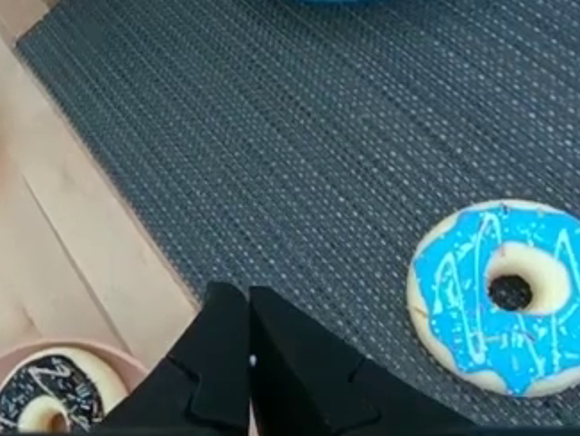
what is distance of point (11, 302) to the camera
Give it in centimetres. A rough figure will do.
approx. 35cm

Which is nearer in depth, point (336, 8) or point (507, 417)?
point (507, 417)

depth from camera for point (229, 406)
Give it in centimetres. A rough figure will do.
approx. 6cm

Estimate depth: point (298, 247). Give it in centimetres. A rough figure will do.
approx. 32cm

